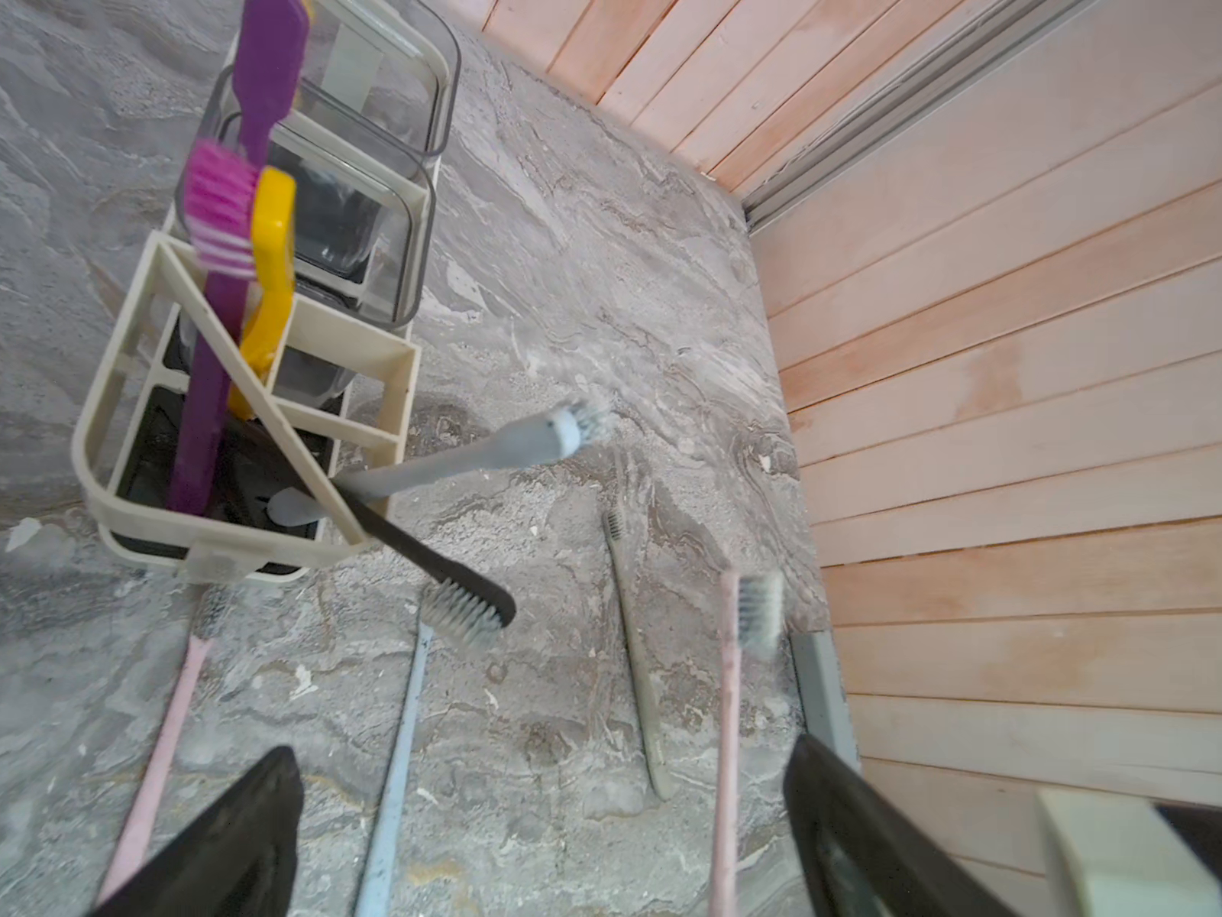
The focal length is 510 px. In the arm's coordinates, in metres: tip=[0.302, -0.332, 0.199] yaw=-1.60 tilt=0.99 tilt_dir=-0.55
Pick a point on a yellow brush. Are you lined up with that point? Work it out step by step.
Yellow brush: pixel (272, 229)
Spot straight below the gripper: (301, 705)
Offset right in the picture ≈ -0.060 m
Offset up in the picture ≈ 0.077 m
Picture right, in the arm's axes = (cos(yaw), sin(yaw)) = (cos(-1.60), sin(-1.60)) = (-0.029, -1.000)
Picture up, in the arm's axes = (-sin(yaw), cos(yaw)) = (1.000, -0.029)
Move = offset right * picture right + offset up * picture up = -0.060 * (-0.029, -1.000) + 0.077 * (1.000, -0.029) = (0.079, 0.058) m
Target = tip + move = (0.302, -0.332) + (0.079, 0.058) = (0.381, -0.274) m
Length of the move = sqrt(0.079^2 + 0.058^2) = 0.098 m
Lined up (within 0.02 m)? 0.098 >= 0.02, so no
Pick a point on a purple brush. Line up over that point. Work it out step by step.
Purple brush: pixel (208, 397)
Spot straight below the gripper: (301, 705)
Offset right in the picture ≈ -0.062 m
Offset up in the picture ≈ 0.093 m
Picture right, in the arm's axes = (cos(yaw), sin(yaw)) = (cos(-1.60), sin(-1.60)) = (-0.029, -1.000)
Picture up, in the arm's axes = (-sin(yaw), cos(yaw)) = (1.000, -0.029)
Move = offset right * picture right + offset up * picture up = -0.062 * (-0.029, -1.000) + 0.093 * (1.000, -0.029) = (0.095, 0.059) m
Target = tip + move = (0.302, -0.332) + (0.095, 0.059) = (0.397, -0.273) m
Length of the move = sqrt(0.095^2 + 0.059^2) = 0.112 m
Already lined up (within 0.02 m)? 0.112 >= 0.02, so no
